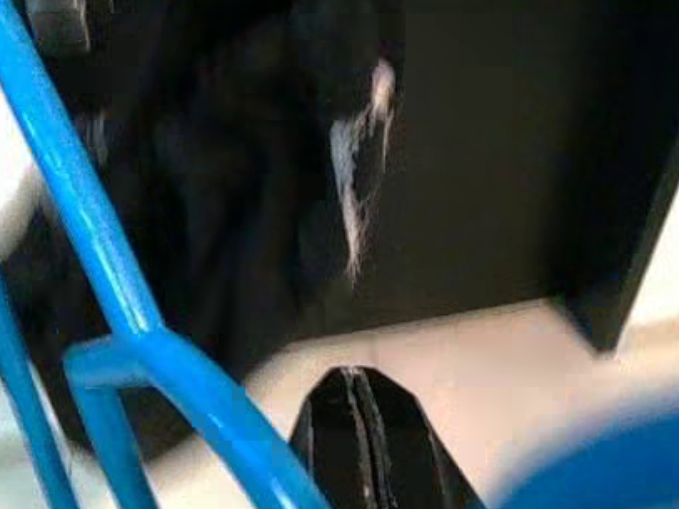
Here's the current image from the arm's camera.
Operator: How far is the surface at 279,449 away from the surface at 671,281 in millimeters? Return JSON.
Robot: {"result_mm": 1119}
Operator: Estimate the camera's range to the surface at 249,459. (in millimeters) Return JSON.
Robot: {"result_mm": 65}
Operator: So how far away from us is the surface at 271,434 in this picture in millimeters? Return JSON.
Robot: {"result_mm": 68}
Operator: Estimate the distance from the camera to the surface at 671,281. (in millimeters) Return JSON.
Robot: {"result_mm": 1061}
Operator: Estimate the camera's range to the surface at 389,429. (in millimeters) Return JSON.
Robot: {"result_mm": 83}
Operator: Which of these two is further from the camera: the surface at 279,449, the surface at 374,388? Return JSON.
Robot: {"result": "surface at 374,388"}
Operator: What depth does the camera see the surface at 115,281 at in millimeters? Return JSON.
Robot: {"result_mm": 79}
